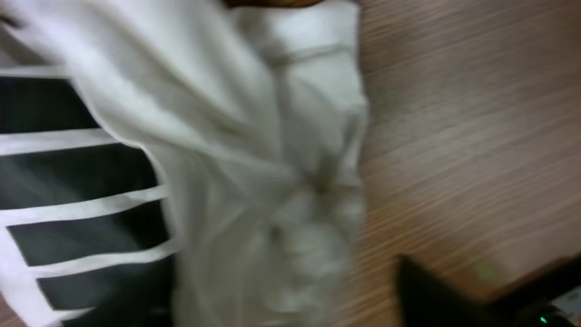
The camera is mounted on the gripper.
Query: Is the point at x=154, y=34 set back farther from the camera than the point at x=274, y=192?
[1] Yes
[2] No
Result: 2
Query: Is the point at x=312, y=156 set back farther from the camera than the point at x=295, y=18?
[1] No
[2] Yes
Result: 2
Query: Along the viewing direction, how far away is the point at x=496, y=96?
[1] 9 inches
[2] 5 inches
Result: 1
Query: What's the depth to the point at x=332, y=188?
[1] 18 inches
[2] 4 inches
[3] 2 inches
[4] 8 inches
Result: 4
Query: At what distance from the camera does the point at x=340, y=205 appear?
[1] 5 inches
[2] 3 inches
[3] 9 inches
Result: 3
